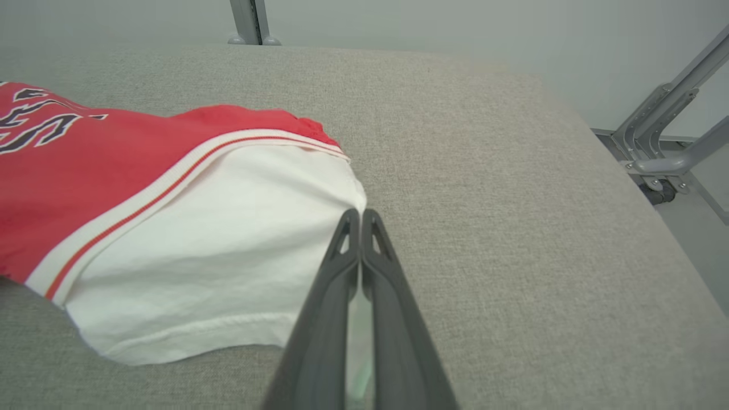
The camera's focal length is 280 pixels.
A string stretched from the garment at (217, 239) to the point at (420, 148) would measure 17 centimetres.
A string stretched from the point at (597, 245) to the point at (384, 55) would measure 29 centimetres.
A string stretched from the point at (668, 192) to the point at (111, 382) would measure 107 centimetres.
